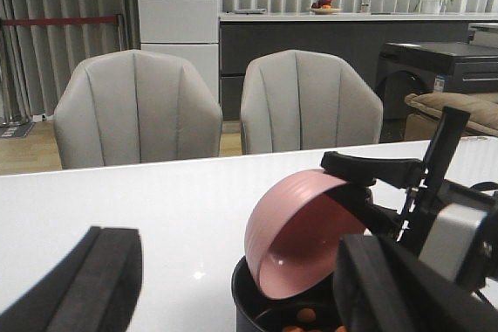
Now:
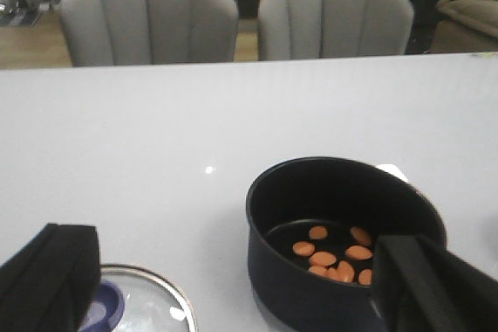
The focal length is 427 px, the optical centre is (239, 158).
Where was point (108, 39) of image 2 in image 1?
[99, 143]
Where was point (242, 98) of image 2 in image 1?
[227, 189]
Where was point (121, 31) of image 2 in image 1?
[112, 135]
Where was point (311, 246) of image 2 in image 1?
[300, 329]
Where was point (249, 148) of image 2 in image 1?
[235, 235]
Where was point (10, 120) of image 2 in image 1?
[0, 221]
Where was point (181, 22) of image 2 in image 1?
[169, 124]
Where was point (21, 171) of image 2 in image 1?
[8, 270]
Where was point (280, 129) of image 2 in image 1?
hidden
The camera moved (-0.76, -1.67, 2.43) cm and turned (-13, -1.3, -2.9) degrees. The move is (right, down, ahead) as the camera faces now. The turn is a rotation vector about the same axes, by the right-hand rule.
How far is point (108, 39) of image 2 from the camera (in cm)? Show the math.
In image 1: (99, 143)
Lens distortion: small
Without the rotation = (99, 143) rotated by (13, 1.3, 2.9) degrees = (108, 37)
Parallax in y = 37 - 39 = -2 px, too small to triangulate
Estimated depth ≈ 121.2 cm
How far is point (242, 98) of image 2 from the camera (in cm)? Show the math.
In image 1: (227, 189)
Lens distortion: small
Without the rotation = (227, 189) rotated by (13, 1.3, 2.9) degrees = (238, 91)
Parallax in y = 91 - 98 = -7 px, too small to triangulate
Estimated depth ≈ 74.2 cm
